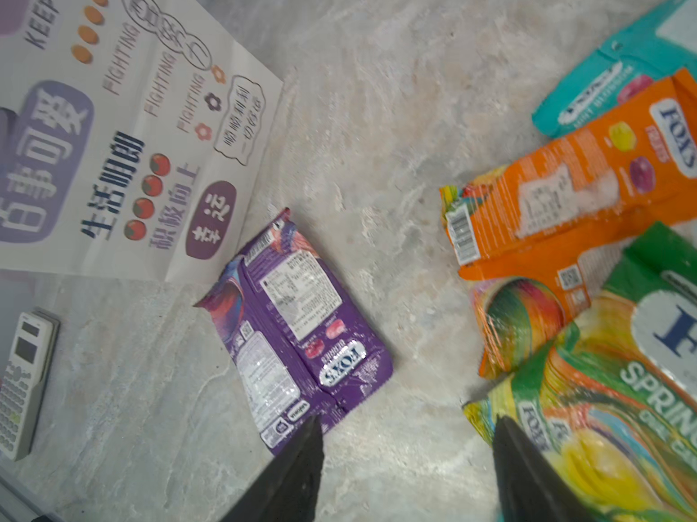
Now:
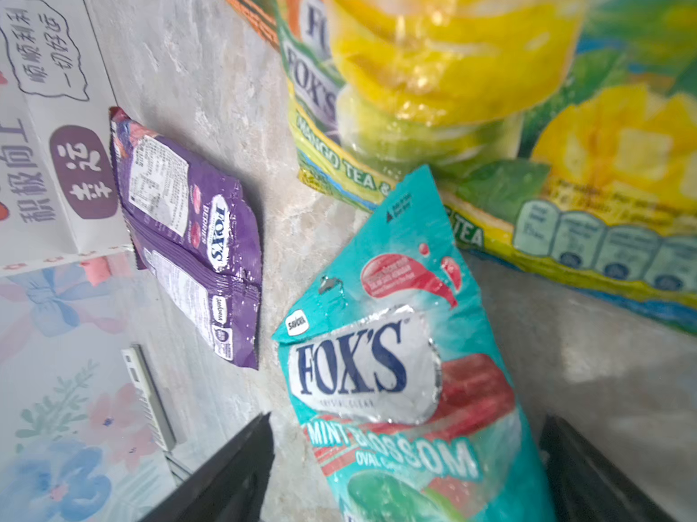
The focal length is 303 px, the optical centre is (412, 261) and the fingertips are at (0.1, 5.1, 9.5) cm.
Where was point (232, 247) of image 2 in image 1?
[351, 382]
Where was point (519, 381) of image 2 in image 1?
out of view
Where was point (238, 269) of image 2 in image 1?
[339, 395]
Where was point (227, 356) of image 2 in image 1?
[270, 443]
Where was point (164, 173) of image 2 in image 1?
[309, 286]
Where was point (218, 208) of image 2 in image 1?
[354, 350]
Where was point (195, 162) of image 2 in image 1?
[347, 303]
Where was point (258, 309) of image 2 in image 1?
[330, 426]
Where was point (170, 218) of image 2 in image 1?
[294, 319]
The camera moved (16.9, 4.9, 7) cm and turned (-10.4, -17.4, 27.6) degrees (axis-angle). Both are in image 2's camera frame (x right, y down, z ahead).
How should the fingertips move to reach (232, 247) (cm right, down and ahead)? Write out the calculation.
In image 1: (351, 382)
Lens distortion: small
Corrected for the turn = (351, 382) rotated by (10.4, 17.4, -27.6) degrees = (489, 317)
Shift in x = 489 - 232 = 257 px
Pixels from centre = 489 - 412 = 77 px
Depth = (focal length × move right - pixels from centre × move ahead) / shift = (303 × 16.9 - 77 × 7) / 257 = (5120.7 - 539) / 257 = 4581.7 / 257 = 17.8 cm
Right of the camera = (x - centre x) × depth / focal length = (232 - 412) × 17.8 / 303 = -10.6 cm
Down from the camera = (y - centre y) × depth / focal length = (247 - 261) × 17.8 / 303 = -0.8 cm
From the fingertips = (right, down, depth) - fingertips = (-10.6, -0.8, 17.8) - (0.1, 5.1, 9.5) = (-10.7, -5.9, 8.3) cm
Is that point where the fingertips would close? no
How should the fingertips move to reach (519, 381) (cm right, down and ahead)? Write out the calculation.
In image 1: out of view, so can't triangulate
Depth by eye ≈ 10.3 cm
Right of the camera ≈ 3.6 cm
Down from the camera ≈ 3.8 cm
From the fingertips = (right, down, depth) - fingertips = (3.6, 3.8, 10.3) - (0.1, 5.1, 9.5) = (3.5, -1.3, 0.8) cm
Is that point where the fingertips would close? maybe
